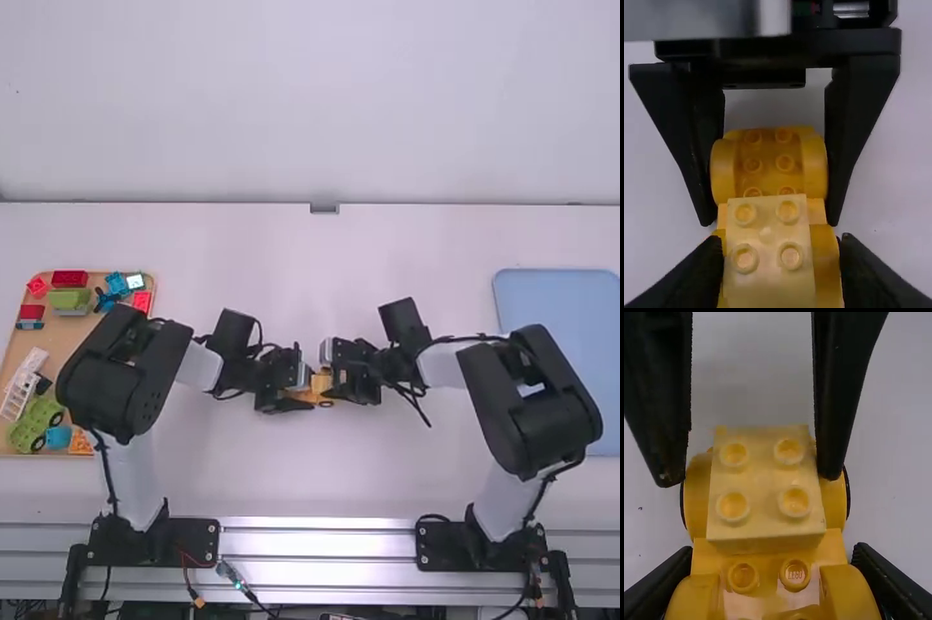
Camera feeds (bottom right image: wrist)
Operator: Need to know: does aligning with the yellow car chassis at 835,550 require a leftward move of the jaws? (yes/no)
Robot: No
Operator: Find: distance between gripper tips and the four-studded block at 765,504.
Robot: Around 3.0 cm to the four-studded block at 765,504.
